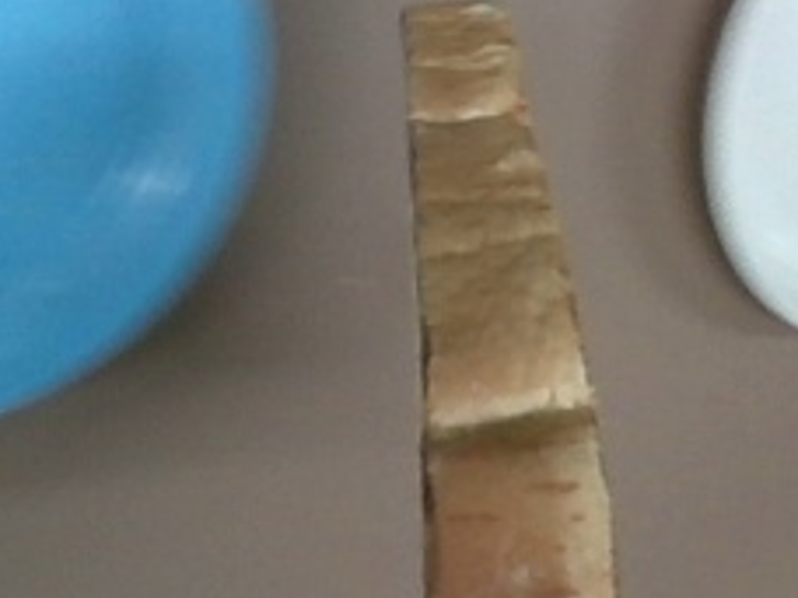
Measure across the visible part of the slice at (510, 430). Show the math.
Actual size: about 1.6 cm
Endpoints: (426, 433), (597, 428)
Size in the image = sqrt((597 - 426)^2 + (433 - 428)^2) = 171 px
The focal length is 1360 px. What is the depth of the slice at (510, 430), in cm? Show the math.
Distance = focal length * actual size / size in the image = 1360 * 1.6 / 171 = 12.7 cm
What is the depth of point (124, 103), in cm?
36.3
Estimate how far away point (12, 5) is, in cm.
34.1
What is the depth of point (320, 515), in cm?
45.9
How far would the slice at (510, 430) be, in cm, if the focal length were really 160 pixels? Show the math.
Distance = focal length * actual size / size in the image = 160 * 1.6 / 171 = 1.5 cm
